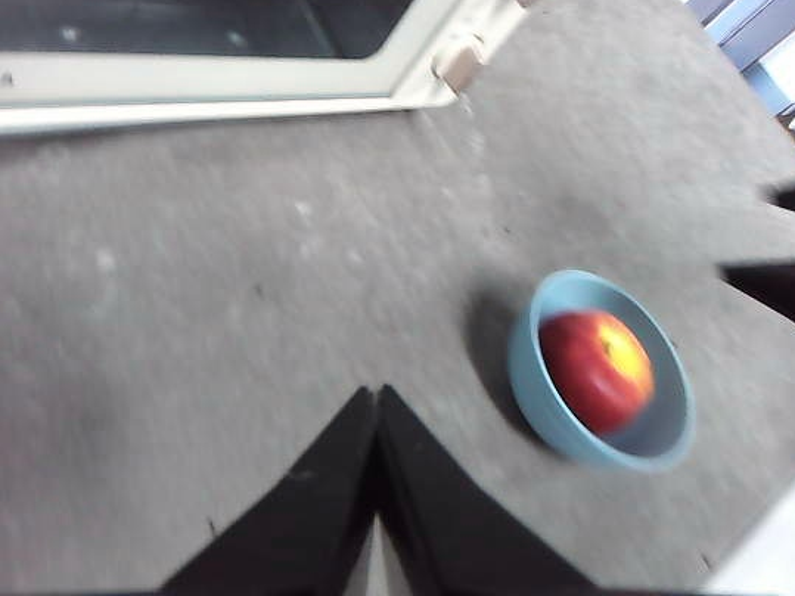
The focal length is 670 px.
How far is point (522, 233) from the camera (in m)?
0.527
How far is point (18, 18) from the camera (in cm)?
28.0
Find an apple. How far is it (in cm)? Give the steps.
Location: (596, 360)
Edges: (565, 313), (632, 419)
Apparent size = sqrt((632 - 565)**2 + (419 - 313)**2) = 125 px
Actual size ~ 7.3 cm
Depth = focal length * actual size / apparent size = 670 * 7.3 / 125 = 39.1 cm
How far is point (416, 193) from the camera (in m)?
0.489
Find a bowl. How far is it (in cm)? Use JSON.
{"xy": [655, 440], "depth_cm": 40.5}
